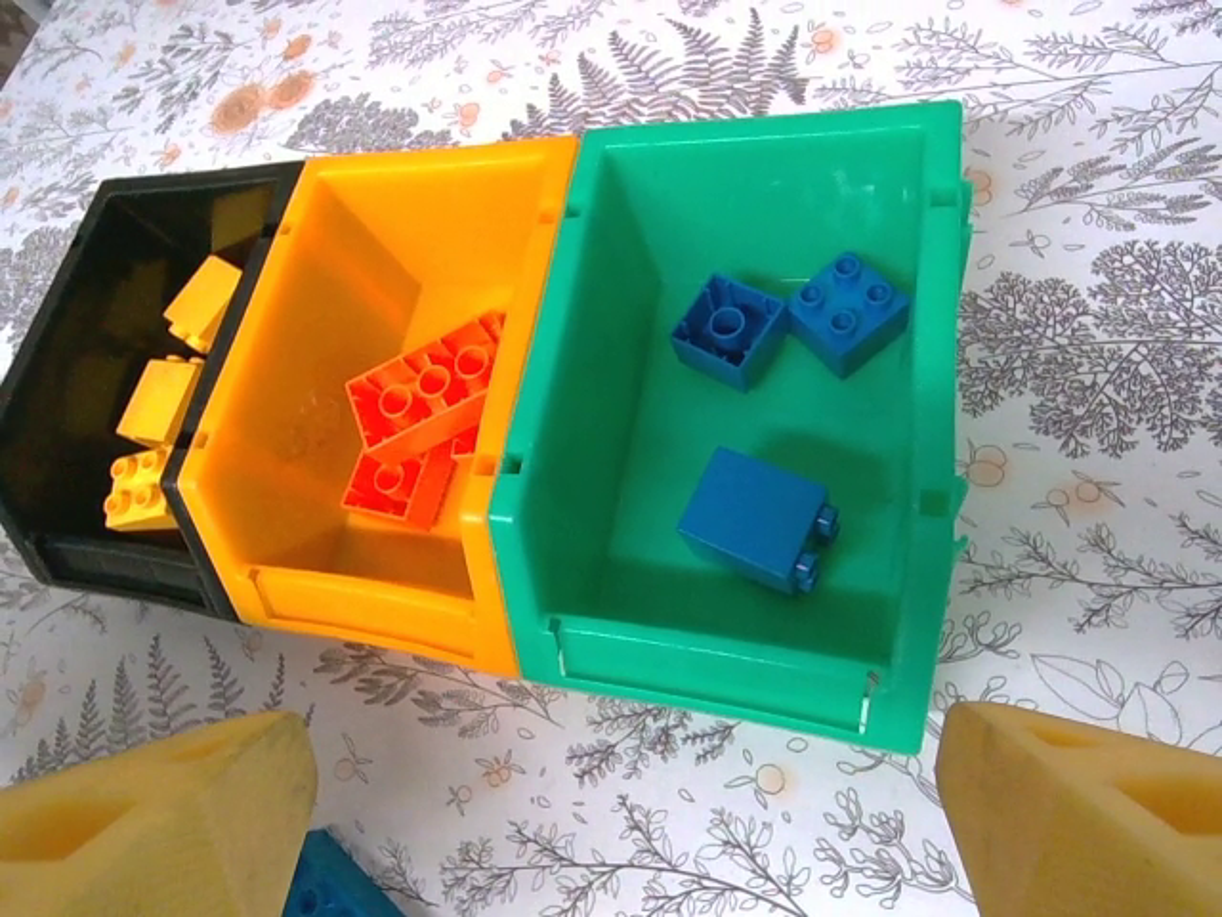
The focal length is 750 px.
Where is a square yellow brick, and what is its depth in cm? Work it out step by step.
Position in the image: (197, 310)
Opposite edges: (182, 338), (230, 265)
Size in the image = √((230 − 182)² + (338 − 265)²) = 87 px
Real size ≈ 4.3 cm
Distance = focal length × real size ÷ size in the image = 750 × 4.3 ÷ 87 = 37.1 cm
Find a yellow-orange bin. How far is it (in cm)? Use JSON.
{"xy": [396, 247], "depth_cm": 32.7}
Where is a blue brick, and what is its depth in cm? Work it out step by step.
Position in the image: (757, 516)
Opposite edges: (739, 571), (784, 470)
Size in the image = √((784 − 739)² + (571 − 470)²) = 111 px
Real size ≈ 3.5 cm
Distance = focal length × real size ÷ size in the image = 750 × 3.5 ÷ 111 = 23.6 cm
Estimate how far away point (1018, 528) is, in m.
0.24
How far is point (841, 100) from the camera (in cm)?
32.5
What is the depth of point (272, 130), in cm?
44.9
